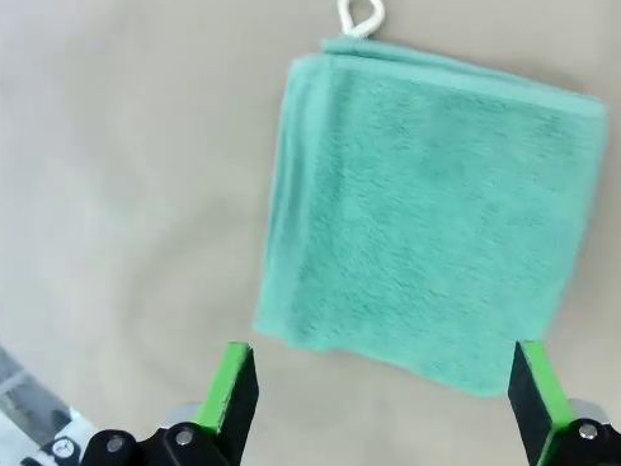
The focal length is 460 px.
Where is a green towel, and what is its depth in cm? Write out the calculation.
Pixel: (433, 222)
Edge pixels: (276, 158), (582, 239)
Size in the image = √((582 − 276)² + (239 − 158)²) = 317 px
Actual size ≈ 17.9 cm
Depth = focal length × actual size / size in the image = 460 × 17.9 / 317 = 26.0 cm
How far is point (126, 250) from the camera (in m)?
0.351
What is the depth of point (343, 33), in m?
0.251
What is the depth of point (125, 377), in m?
0.400
